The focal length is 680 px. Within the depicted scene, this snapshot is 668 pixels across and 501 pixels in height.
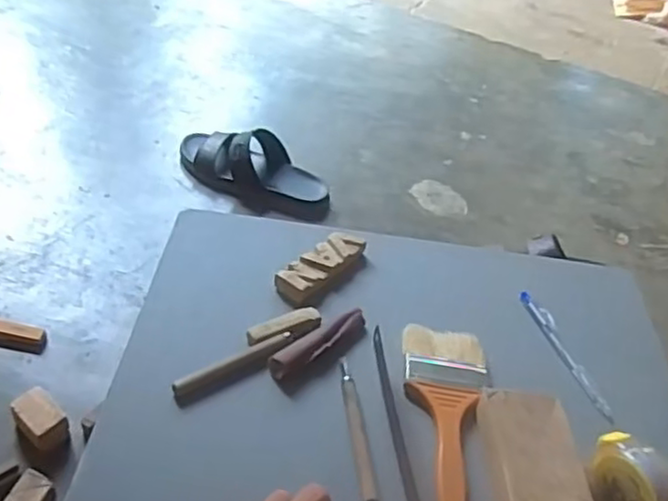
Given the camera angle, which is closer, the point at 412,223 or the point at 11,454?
the point at 11,454

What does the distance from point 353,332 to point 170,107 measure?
0.905 metres

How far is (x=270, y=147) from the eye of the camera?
1.189 m

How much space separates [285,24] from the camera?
173.0 cm

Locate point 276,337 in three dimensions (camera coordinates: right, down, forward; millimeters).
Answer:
(-49, 73, 573)

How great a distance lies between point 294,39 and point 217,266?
115.7cm

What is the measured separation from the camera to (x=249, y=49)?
160.1cm

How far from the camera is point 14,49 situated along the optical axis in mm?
1451

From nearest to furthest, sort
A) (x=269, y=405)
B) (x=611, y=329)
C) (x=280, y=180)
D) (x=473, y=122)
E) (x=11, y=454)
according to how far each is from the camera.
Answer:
1. (x=269, y=405)
2. (x=611, y=329)
3. (x=11, y=454)
4. (x=280, y=180)
5. (x=473, y=122)

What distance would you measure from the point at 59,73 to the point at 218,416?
1118mm

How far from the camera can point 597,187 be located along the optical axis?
131.8 cm

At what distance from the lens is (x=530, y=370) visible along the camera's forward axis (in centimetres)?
59.5

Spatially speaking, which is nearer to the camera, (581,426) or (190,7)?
(581,426)

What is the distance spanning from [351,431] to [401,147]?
0.864 meters

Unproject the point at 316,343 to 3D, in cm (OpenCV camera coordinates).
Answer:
(-1.6, 7.7, 56.8)

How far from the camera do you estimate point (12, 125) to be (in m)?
1.221

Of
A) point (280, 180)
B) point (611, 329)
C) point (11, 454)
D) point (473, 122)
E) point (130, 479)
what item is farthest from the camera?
point (473, 122)

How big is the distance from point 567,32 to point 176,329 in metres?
2.432

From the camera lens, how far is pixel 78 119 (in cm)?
125.8

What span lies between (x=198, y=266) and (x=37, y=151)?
67.6 centimetres

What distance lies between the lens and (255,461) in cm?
50.6

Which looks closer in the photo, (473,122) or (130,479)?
(130,479)

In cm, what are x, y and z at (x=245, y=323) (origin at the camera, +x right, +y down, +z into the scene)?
(-7.9, 6.3, 59.1)
